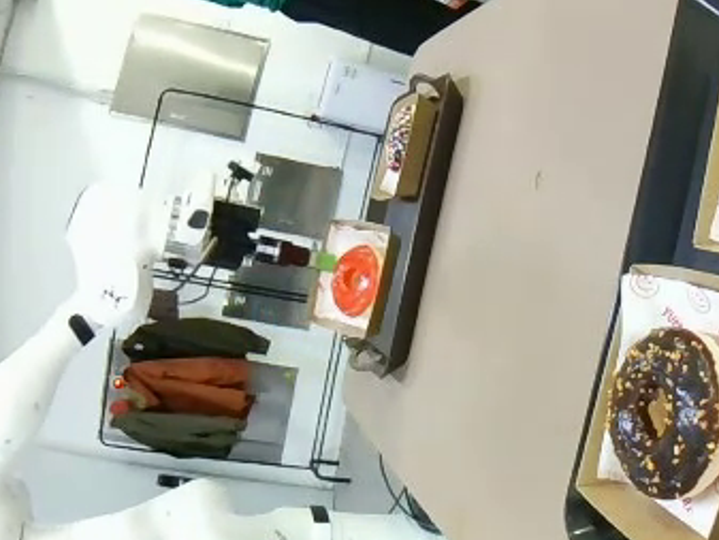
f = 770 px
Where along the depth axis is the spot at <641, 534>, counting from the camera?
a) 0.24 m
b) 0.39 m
b

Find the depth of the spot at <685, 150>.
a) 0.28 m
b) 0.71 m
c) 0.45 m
c

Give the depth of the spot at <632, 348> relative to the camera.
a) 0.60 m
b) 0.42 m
b

